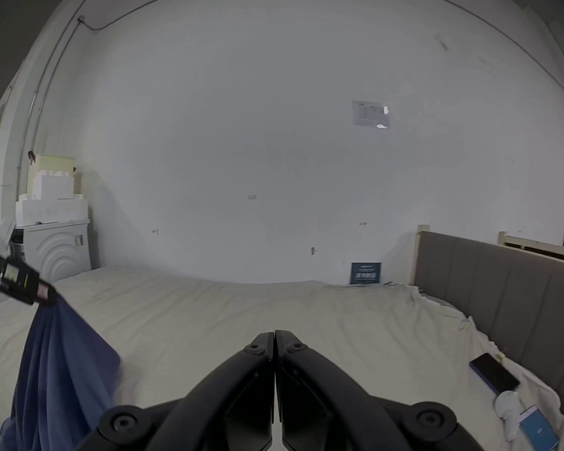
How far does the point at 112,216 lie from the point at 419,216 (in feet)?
6.67

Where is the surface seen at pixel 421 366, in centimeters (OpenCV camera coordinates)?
(36.2, 35.3, 39.6)

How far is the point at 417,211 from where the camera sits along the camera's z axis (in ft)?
3.60

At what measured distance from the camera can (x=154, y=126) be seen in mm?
1189

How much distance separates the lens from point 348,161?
1.12 meters

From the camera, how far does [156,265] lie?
1237mm

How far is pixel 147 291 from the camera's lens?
0.86 m

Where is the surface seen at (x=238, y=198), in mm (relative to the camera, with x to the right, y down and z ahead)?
(-239, -149, 1176)

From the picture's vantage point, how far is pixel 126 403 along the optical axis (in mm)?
259

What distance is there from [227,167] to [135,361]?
1029 mm

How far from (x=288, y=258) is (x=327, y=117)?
82.4 centimetres

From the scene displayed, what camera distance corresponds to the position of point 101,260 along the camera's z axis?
50.70 inches

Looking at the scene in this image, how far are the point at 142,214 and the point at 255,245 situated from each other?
801 millimetres

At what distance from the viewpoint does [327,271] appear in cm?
115.8

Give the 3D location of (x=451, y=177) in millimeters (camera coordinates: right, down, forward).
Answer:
(1051, -316, 1060)

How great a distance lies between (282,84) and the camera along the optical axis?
43.85 inches

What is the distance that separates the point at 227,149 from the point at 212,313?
87.9 centimetres

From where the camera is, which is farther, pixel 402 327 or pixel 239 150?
pixel 239 150

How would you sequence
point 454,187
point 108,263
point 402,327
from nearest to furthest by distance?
1. point 402,327
2. point 454,187
3. point 108,263

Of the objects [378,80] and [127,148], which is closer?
[378,80]

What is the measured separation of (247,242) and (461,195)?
4.492 feet

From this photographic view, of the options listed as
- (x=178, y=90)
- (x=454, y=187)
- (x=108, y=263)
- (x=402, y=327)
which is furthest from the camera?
(x=108, y=263)

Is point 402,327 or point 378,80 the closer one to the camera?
point 402,327
